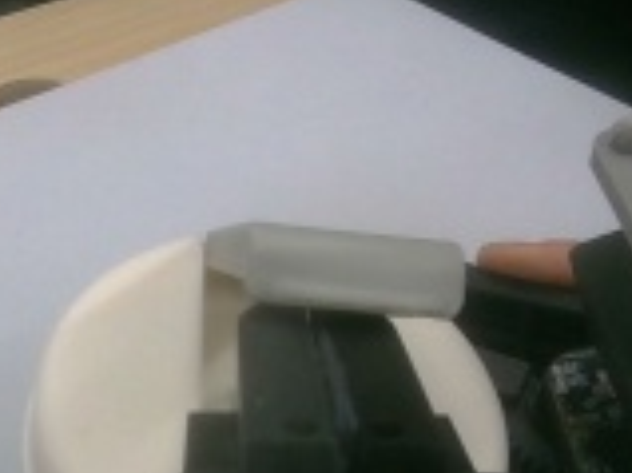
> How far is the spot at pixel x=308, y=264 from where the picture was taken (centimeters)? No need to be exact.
About 10 cm.
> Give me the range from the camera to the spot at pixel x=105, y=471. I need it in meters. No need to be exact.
Somewhere near 0.12 m.
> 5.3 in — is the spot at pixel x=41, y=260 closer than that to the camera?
No
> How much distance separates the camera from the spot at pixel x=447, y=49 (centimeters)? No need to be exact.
53 cm.
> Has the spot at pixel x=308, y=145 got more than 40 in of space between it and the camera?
No
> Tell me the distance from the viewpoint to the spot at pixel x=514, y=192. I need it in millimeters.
It's roughly 425 mm from the lens.
